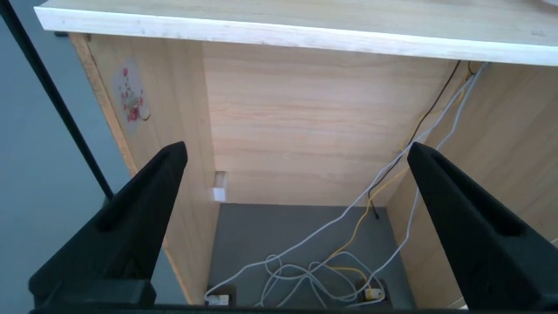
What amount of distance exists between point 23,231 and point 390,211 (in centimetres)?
145.4

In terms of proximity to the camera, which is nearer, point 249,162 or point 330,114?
point 330,114

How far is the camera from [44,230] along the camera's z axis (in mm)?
1099

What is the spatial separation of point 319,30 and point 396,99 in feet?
2.541

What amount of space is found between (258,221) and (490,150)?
33.14 inches

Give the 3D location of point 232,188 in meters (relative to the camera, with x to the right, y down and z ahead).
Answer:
(-0.210, 0.080, 1.204)

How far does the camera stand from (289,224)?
124.6cm

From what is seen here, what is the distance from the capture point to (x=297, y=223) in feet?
4.110

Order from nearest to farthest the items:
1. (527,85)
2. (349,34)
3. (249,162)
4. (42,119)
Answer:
(349,34) → (527,85) → (249,162) → (42,119)

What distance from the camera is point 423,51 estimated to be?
246mm

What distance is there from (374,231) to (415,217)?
0.655 feet

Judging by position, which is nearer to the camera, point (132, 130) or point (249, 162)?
point (132, 130)

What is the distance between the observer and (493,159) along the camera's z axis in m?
0.784

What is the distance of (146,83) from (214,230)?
85.6 cm

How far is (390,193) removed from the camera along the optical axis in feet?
4.153

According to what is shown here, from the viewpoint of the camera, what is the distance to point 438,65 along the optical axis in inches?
33.13

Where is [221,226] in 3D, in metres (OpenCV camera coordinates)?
(-0.254, 0.234, 1.211)

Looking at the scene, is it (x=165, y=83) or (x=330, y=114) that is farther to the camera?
(x=330, y=114)

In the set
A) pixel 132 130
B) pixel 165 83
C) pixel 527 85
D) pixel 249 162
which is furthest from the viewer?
pixel 249 162

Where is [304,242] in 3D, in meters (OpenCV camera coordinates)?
(0.086, 0.300, 1.205)

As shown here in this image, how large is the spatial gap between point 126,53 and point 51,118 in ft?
4.371

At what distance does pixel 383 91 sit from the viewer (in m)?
0.898

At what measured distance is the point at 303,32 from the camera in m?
0.228
